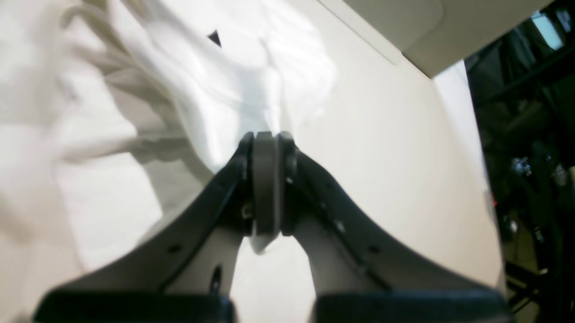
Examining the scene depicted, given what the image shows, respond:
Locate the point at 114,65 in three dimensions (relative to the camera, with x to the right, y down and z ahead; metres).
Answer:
(-0.136, -0.076, 0.192)

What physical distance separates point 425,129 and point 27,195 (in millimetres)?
543

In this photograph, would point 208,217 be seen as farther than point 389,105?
No

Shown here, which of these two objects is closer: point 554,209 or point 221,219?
point 221,219

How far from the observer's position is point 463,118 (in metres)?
0.608

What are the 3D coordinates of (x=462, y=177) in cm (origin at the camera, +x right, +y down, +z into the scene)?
(34.6, 3.2, 48.6)

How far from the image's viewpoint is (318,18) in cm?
40.4

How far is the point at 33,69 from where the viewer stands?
17.3cm

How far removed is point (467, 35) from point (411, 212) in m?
0.369

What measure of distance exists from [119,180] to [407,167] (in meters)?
0.379

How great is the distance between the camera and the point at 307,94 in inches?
12.56

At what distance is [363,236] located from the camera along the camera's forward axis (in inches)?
2.43

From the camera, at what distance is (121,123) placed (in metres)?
0.189

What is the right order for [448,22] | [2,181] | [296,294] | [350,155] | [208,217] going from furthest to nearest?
1. [448,22]
2. [350,155]
3. [296,294]
4. [2,181]
5. [208,217]

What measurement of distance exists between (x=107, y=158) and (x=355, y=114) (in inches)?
12.06

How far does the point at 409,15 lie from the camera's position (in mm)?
454

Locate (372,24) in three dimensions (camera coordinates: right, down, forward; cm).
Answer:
(16.7, -27.1, 48.3)

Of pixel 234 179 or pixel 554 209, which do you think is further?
pixel 554 209

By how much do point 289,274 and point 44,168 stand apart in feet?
0.652

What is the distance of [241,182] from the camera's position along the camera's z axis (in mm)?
91

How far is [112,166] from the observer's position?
17.9 centimetres

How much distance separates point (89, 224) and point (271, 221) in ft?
0.465

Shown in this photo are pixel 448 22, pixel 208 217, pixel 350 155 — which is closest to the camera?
pixel 208 217
